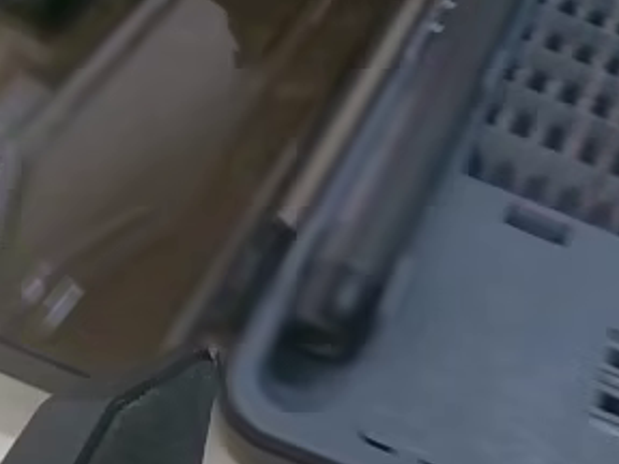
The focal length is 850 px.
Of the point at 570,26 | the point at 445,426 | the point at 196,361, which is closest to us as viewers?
the point at 196,361

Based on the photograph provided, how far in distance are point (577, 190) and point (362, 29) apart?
0.075 m

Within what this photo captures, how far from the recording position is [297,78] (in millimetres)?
221

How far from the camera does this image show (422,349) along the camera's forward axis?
171 millimetres

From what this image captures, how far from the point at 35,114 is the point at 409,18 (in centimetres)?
9.9

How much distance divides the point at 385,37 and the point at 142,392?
0.168m

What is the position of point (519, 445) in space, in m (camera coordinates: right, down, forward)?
(0.041, 0.042, 0.160)

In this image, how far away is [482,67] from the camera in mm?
218

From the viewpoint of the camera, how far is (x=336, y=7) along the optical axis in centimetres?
23.9

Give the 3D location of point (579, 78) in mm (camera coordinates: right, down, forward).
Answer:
(71, -40, 219)

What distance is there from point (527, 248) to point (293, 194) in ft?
0.178

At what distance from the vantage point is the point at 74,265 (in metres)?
0.179

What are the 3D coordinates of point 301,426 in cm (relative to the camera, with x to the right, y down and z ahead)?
(-0.1, 3.7, 15.8)

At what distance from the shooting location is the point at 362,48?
0.230 metres

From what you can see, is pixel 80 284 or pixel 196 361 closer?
pixel 196 361

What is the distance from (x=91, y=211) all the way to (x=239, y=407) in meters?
0.057

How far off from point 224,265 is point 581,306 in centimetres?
7.8

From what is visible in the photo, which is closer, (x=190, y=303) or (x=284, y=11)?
(x=190, y=303)

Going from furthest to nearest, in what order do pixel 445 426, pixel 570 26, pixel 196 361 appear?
pixel 570 26
pixel 445 426
pixel 196 361

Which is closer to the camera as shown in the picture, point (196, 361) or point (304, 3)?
point (196, 361)

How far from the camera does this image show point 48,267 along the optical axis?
0.178m

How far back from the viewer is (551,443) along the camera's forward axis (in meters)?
0.160

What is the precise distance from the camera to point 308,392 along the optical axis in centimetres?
16.3
